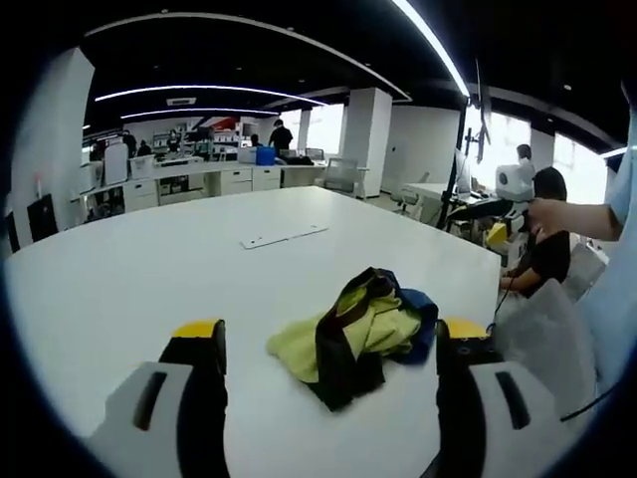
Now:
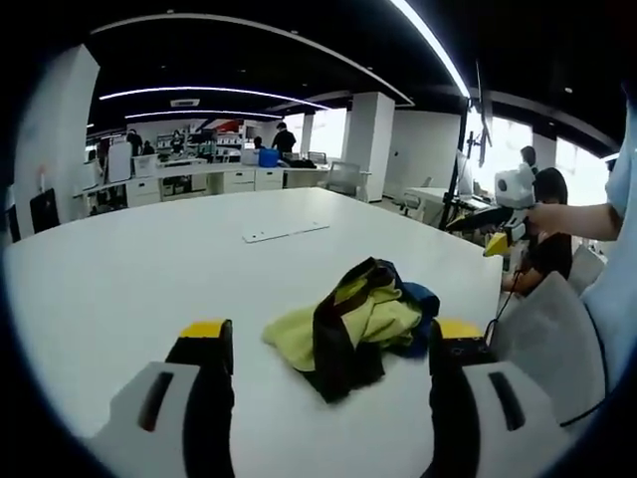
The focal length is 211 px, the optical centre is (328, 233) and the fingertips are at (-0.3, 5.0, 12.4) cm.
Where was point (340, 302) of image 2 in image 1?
[342, 314]
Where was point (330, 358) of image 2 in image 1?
[333, 370]
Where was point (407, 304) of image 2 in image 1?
[407, 312]
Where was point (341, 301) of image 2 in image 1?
[343, 313]
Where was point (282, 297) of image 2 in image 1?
[283, 306]
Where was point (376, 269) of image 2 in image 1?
[376, 279]
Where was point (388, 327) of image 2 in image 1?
[388, 337]
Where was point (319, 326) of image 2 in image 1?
[322, 339]
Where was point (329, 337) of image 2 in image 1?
[331, 350]
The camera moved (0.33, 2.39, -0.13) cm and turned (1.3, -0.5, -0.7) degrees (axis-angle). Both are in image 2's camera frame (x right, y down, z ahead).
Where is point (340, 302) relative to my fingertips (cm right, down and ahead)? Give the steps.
In image 1: (342, 314)
Lens distortion: too large to triangulate
Estimated depth: about 26.1 cm
Right of the camera: about 1.6 cm
Down from the camera: about 8.9 cm
From the fingertips = (right, down, depth) - fingertips = (1.6, 8.9, 26.1) - (-0.3, 5.0, 12.4) = (1.9, 3.9, 13.7) cm
Between the fingers? no
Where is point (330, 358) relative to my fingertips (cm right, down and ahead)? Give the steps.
In image 1: (333, 370)
Lens distortion: too large to triangulate
Estimated depth: about 19.9 cm
Right of the camera: about 0.3 cm
Down from the camera: about 13.7 cm
From the fingertips = (right, down, depth) - fingertips = (0.3, 13.7, 19.9) - (-0.3, 5.0, 12.4) = (0.6, 8.7, 7.5) cm
Between the fingers? no
